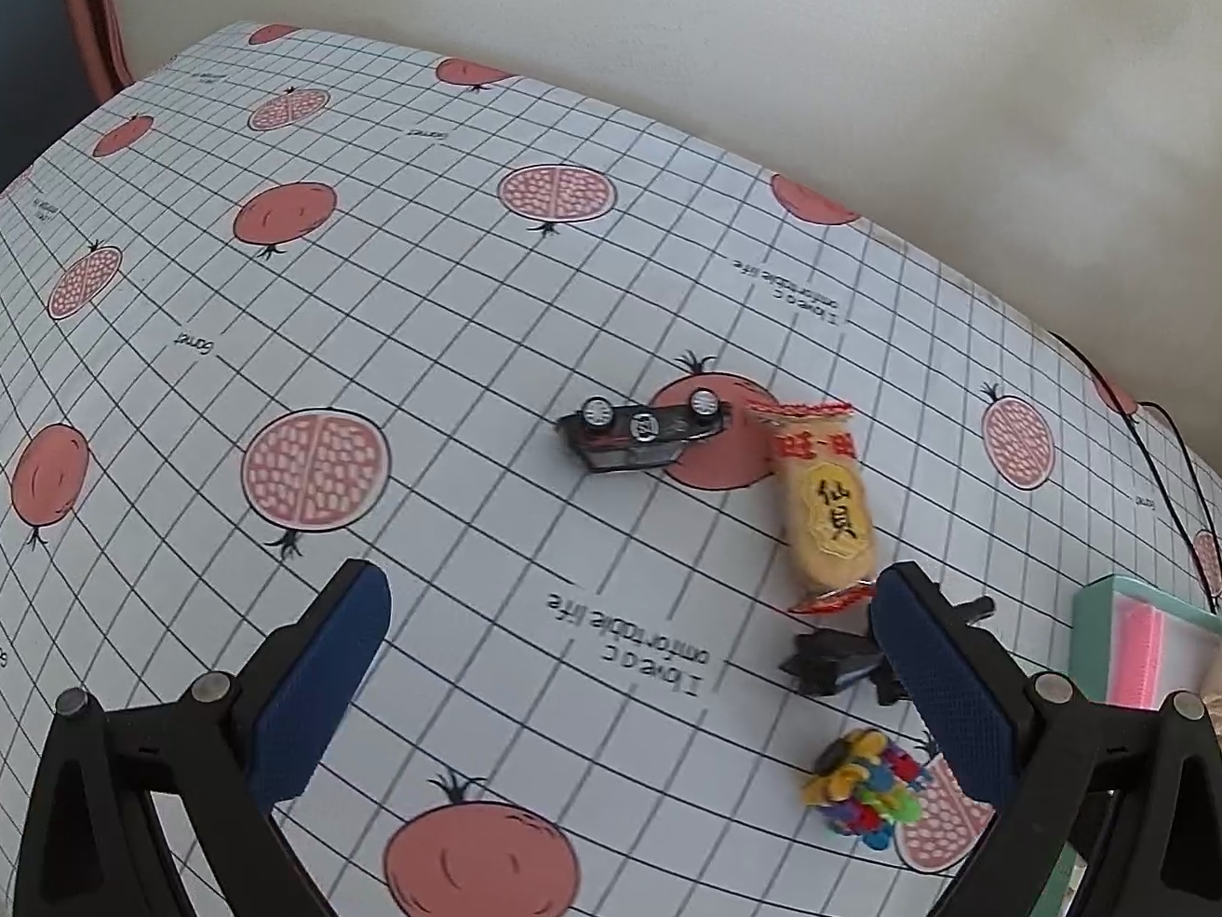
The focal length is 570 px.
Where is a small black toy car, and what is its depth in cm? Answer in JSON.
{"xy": [611, 437], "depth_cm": 22.3}
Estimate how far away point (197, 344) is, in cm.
24.4
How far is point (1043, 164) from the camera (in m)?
0.325
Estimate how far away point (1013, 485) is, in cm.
27.7
